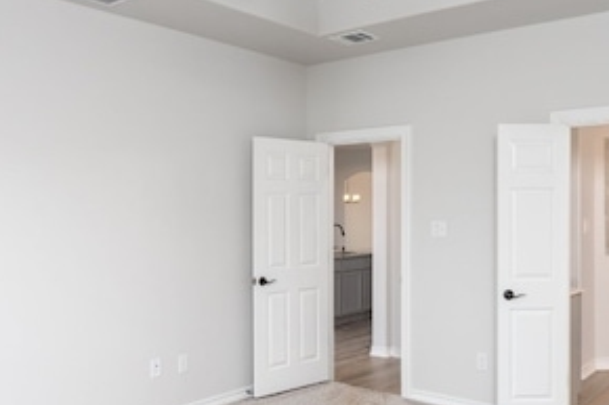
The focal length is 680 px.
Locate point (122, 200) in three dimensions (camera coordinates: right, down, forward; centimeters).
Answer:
(-117, -1, 449)

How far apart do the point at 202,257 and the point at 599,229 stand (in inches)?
134

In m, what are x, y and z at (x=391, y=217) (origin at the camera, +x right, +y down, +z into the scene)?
(0.87, 0.15, 6.68)

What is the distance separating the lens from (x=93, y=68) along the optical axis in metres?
4.34

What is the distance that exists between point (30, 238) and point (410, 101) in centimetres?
281

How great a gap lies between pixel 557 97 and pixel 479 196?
33.3 inches

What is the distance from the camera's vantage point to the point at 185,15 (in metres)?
4.47

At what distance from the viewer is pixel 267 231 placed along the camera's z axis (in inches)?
206

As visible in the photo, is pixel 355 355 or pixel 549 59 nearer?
pixel 549 59

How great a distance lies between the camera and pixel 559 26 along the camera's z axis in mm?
4424

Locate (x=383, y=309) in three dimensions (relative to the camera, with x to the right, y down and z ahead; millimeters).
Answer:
(790, 1068, 6720)

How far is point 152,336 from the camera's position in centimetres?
464

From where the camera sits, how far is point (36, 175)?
405 centimetres

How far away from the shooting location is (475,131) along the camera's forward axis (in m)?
4.81

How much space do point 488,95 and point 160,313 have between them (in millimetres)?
2722

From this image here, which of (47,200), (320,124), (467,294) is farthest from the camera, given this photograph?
(320,124)

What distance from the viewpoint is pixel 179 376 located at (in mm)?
4791

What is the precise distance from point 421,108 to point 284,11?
1.23m

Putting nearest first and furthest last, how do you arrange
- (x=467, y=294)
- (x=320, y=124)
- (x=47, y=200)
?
(x=47, y=200) < (x=467, y=294) < (x=320, y=124)

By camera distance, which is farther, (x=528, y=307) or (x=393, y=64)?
(x=393, y=64)

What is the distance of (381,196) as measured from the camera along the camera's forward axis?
22.1 ft

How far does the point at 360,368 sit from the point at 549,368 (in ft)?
7.38

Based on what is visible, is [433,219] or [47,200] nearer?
[47,200]
